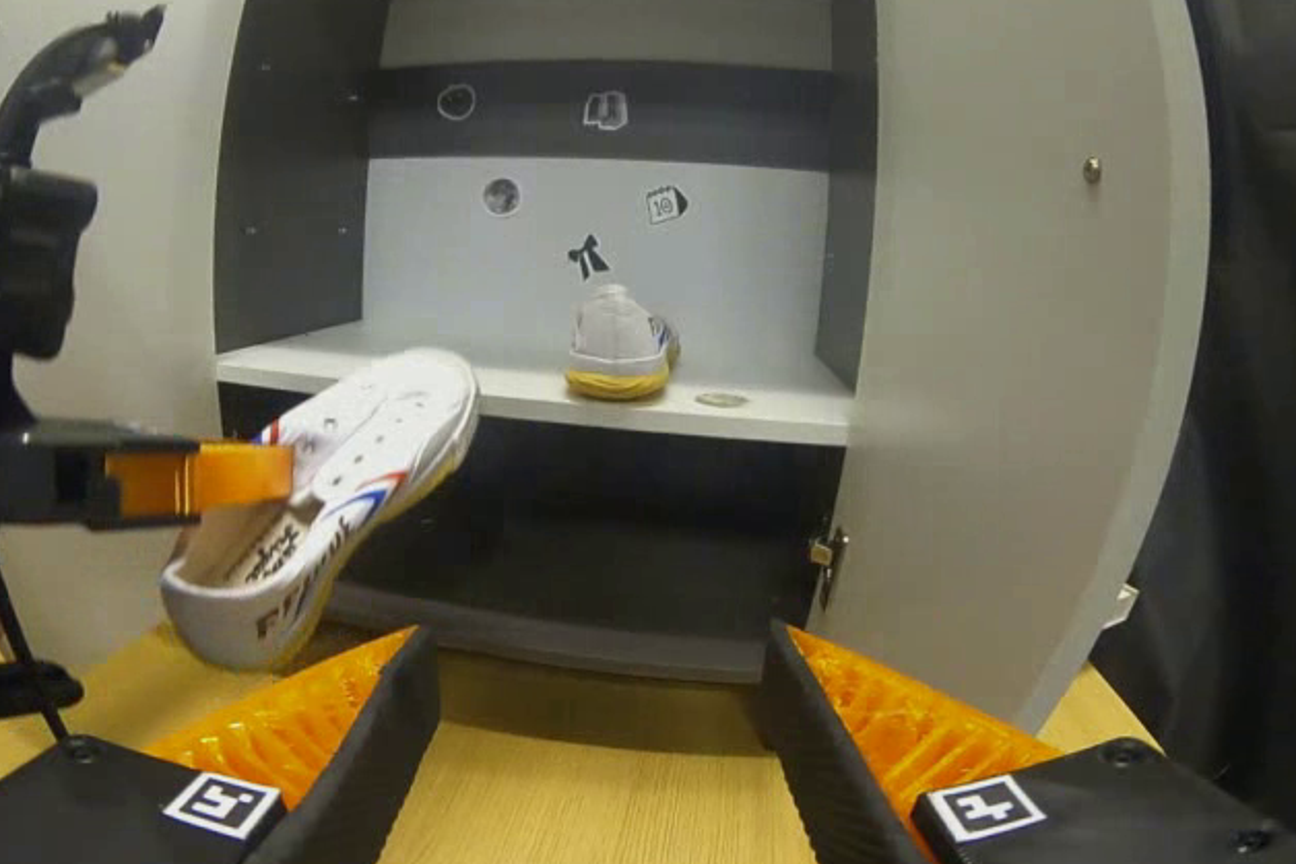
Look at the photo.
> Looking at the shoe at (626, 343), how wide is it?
Around 6.9 centimeters
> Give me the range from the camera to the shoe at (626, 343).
Around 40.9 centimeters
